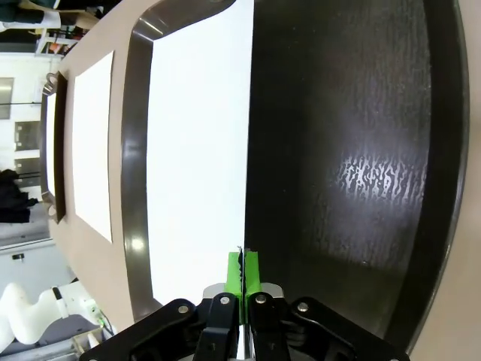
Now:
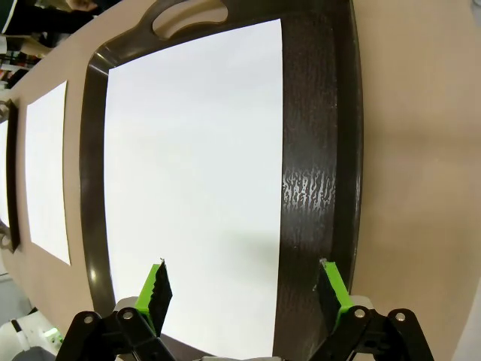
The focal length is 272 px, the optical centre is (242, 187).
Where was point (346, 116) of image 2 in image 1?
[444, 103]
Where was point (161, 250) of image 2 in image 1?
[205, 242]
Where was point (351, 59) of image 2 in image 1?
[451, 29]
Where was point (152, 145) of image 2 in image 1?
[202, 121]
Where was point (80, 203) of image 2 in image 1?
[121, 182]
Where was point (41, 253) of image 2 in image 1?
[85, 227]
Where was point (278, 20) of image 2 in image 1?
out of view
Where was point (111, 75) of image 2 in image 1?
[157, 43]
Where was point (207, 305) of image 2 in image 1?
hidden
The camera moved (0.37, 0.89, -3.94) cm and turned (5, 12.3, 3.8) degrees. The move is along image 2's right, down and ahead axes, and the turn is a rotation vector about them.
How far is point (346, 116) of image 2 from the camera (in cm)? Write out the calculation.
Same point in image 1: (444, 103)
Lens distortion: too large to triangulate
Depth ≈ 15.7 cm
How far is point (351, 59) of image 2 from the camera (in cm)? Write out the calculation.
Same point in image 1: (451, 29)
Lens distortion: too large to triangulate
Depth ≈ 14.4 cm
